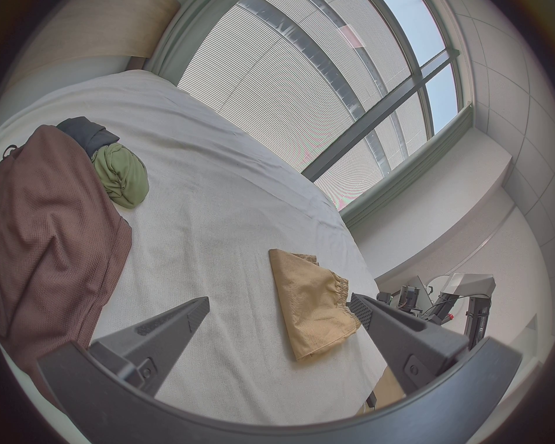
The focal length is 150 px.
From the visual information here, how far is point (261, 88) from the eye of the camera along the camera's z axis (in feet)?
2.84

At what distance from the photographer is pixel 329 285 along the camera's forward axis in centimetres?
39.2

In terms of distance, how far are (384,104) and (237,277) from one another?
1.75 m

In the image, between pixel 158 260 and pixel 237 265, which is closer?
pixel 158 260

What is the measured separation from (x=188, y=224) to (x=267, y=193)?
1.165 ft

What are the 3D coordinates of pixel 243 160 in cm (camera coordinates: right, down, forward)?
(-14.2, -25.7, 59.8)

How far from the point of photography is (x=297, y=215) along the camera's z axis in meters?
0.64

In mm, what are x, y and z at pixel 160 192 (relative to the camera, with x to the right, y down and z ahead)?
(-230, -58, 249)

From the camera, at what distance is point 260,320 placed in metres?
0.25

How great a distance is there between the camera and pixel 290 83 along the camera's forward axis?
0.87m

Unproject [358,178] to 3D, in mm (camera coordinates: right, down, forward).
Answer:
(920, -494, 1561)

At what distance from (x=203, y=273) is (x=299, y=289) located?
0.643 ft

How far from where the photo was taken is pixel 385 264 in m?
1.64

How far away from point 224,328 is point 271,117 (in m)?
1.30

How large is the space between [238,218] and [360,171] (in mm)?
1616

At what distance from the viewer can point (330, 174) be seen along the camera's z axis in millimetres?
1464

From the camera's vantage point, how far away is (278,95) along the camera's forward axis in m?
0.92

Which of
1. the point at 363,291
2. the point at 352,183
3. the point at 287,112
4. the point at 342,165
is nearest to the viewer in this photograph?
the point at 363,291

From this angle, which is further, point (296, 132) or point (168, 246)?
point (296, 132)

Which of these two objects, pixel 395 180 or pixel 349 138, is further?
pixel 395 180

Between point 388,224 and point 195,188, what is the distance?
2189 millimetres

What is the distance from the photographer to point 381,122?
1066mm

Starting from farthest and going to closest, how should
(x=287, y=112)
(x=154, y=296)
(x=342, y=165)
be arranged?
(x=342, y=165) → (x=287, y=112) → (x=154, y=296)
